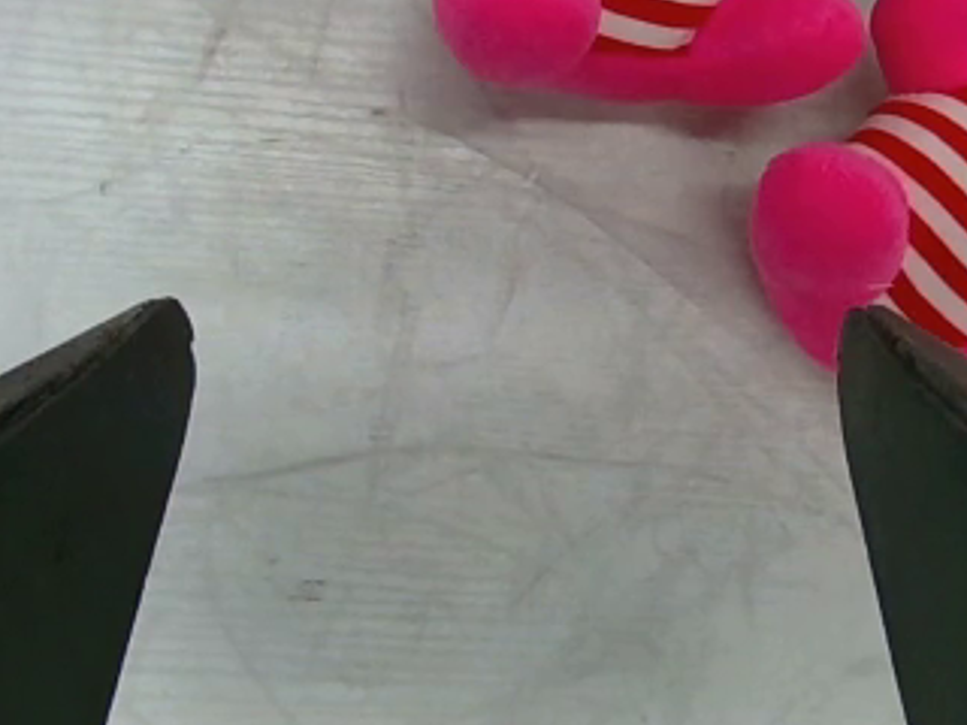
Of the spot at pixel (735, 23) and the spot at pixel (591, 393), the spot at pixel (591, 393) is lower.
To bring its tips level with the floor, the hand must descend 0.183 m.
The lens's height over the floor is 0.331 m.
